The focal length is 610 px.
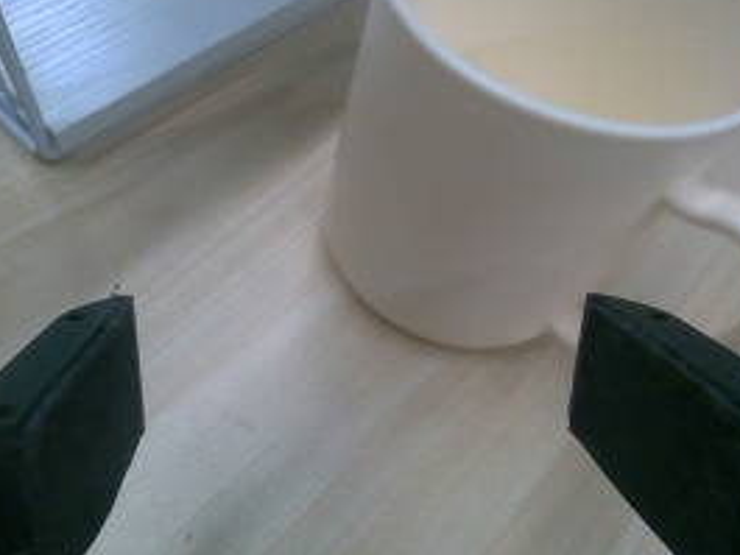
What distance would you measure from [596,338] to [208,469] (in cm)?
10.2

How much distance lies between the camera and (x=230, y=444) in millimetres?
157

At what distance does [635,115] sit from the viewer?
165mm

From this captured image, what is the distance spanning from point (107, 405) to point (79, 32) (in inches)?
6.87

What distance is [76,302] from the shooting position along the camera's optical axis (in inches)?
6.63

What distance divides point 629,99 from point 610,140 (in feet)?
0.196

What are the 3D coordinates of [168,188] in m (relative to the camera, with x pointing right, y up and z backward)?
(-0.067, 0.030, -0.195)

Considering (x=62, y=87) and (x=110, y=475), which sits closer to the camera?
(x=110, y=475)

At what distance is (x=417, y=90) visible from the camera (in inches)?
4.85

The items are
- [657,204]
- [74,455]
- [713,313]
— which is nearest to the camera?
[74,455]

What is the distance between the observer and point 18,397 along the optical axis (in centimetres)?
6.4

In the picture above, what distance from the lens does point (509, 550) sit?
15.8 centimetres

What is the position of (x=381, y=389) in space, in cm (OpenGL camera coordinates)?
(0.3, -3.2, -17.4)

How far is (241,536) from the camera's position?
0.146m

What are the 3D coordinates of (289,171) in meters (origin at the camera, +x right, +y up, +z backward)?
(-0.028, 0.037, -0.208)

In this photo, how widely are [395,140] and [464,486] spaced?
0.304 ft

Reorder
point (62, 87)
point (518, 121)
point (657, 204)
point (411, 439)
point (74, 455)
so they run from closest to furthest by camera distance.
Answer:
point (74, 455)
point (518, 121)
point (657, 204)
point (411, 439)
point (62, 87)

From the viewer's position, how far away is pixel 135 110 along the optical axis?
0.202 metres

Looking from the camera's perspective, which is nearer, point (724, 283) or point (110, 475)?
point (110, 475)

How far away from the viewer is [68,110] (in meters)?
0.185

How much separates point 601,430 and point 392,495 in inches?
3.06

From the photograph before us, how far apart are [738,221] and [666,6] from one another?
5.9 cm

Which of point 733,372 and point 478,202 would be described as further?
point 478,202
